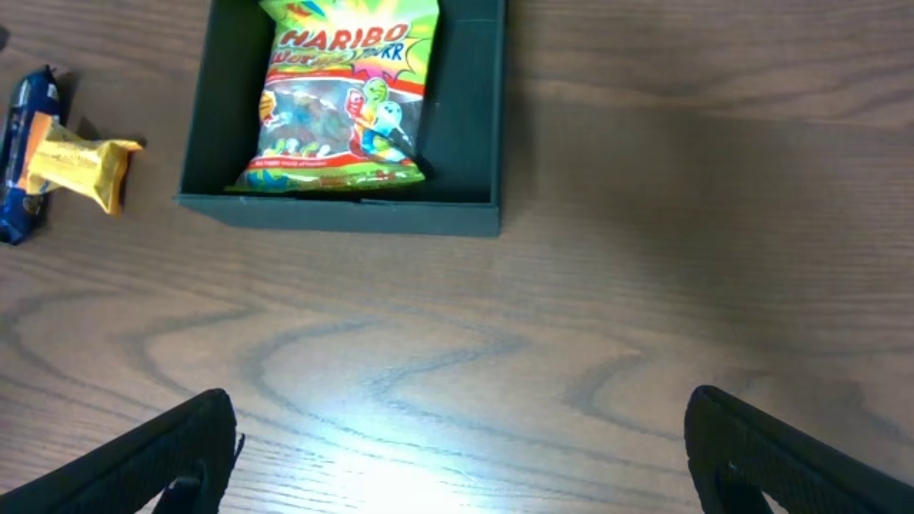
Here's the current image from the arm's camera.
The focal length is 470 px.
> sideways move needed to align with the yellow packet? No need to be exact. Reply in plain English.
Estimate: 0.28 m to the left.
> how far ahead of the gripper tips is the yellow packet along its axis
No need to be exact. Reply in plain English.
Around 0.27 m to go.
